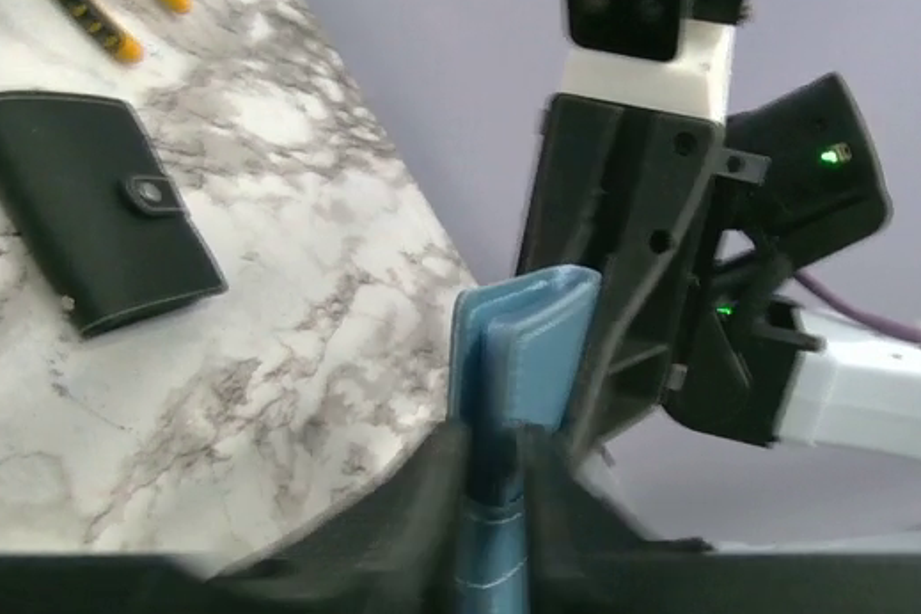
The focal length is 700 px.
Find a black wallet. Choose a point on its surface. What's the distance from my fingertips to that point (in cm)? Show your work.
Where the fingertips would meet: at (490, 439), depth ≈ 14.9 cm
Black wallet: at (96, 210), depth ≈ 30.2 cm
Ahead = object depth - fingertip depth = 30.2 - 14.9 = 15.3 cm
Right of the fingertips ≈ -18.0 cm
Down from the fingertips ≈ -8.0 cm
Distance = √(ahead² + right² + down²) = √(15.3² + (-18.0)² + (-8.0)²) = 24.9 cm
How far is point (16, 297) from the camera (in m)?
0.282
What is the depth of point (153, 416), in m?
0.315
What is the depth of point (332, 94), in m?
0.566
